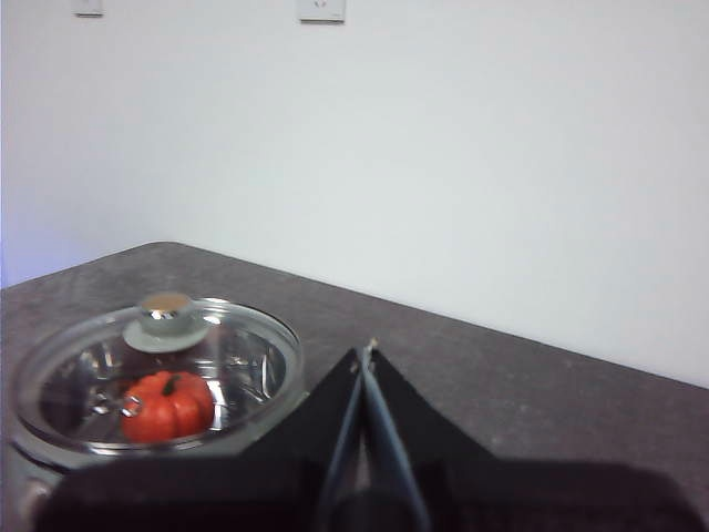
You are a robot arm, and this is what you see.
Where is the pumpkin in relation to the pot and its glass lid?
The pumpkin is inside the pot, under the glass lid.

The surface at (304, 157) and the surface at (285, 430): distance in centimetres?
Approximately 85.7 cm

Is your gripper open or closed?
Your gripper looks closed, with its fingertips together.

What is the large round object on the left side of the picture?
It is a metal pot with a see-through lid.

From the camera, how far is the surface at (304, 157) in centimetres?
Approximately 90.8 cm

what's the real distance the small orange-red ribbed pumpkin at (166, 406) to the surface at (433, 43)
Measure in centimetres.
Approximately 61.4 cm

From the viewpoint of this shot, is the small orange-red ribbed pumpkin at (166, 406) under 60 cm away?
Yep

